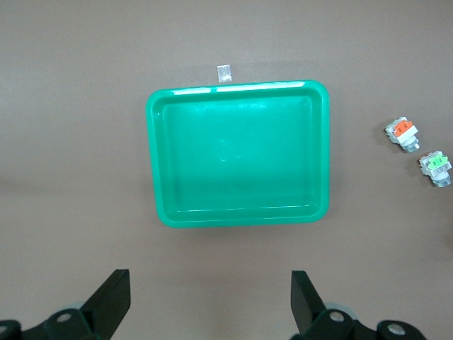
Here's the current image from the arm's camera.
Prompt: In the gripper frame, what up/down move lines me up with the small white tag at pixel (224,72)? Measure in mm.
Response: up 218 mm

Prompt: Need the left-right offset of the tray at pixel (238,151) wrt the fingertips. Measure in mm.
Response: right 28 mm

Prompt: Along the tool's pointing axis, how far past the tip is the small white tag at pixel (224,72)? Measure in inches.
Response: 14.4 in

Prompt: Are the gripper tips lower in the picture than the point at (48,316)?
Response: no

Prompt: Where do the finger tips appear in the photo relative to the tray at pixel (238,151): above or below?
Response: below

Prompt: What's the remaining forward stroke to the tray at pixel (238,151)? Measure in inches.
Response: 14.9 in

